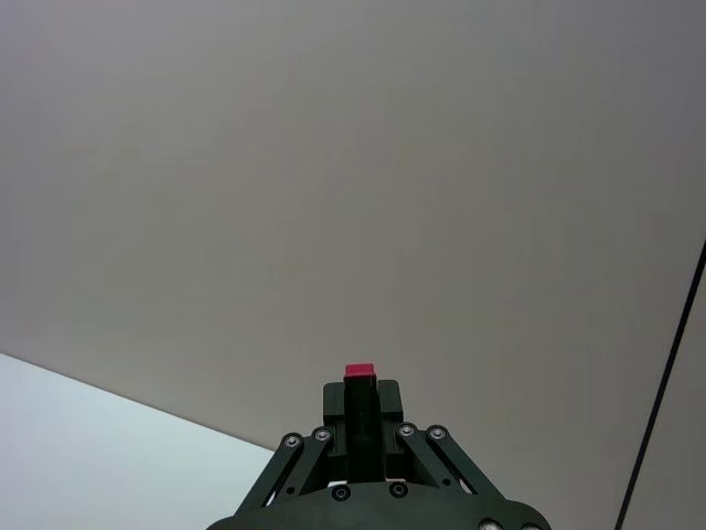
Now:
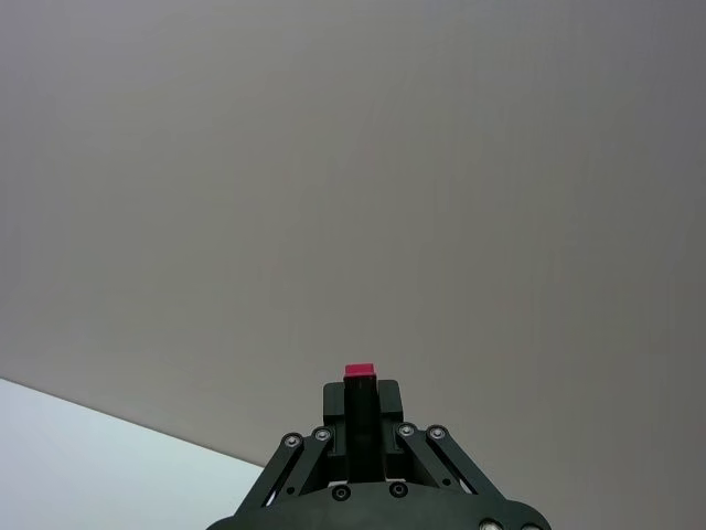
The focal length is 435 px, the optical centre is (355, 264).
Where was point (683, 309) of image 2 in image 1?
[597, 297]
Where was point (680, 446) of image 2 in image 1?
[591, 411]
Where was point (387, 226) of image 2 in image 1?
[347, 219]
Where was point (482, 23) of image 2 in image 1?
[427, 39]
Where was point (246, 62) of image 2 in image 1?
[215, 67]
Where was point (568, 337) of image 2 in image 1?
[502, 319]
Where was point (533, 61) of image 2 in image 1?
[473, 75]
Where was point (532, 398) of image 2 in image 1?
[472, 370]
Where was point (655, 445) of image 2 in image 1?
[572, 410]
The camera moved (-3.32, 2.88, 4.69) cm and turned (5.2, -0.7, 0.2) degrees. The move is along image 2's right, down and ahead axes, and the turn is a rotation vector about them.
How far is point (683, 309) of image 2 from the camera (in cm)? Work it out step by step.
Same point in image 1: (597, 297)
Lens distortion: small
Without the rotation = (597, 297) rotated by (-5.2, 0.7, -0.2) degrees = (607, 337)
Shift in x = 607 - 683 = -76 px
Pixels from centre = 607 - 355 = 252 px
Depth = (focal length * move right - pixels from centre * move ahead) / shift = (435 * (-3.32) - 252 * 4.69) / (-76) = (-1444.2 - 1181.88) / (-76) = -2626.08 / (-76) = 34.6 cm
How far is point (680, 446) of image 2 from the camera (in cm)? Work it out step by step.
Same point in image 1: (591, 411)
Lens distortion: small
Without the rotation = (591, 411) rotated by (-5.2, 0.7, -0.2) degrees = (607, 457)
Shift in x = 607 - 680 = -73 px
Pixels from centre = 607 - 355 = 252 px
Depth = (focal length * move right - pixels from centre * move ahead) / shift = (435 * (-3.32) - 252 * 4.69) / (-73) = (-1444.2 - 1181.88) / (-73) = -2626.08 / (-73) = 36.0 cm
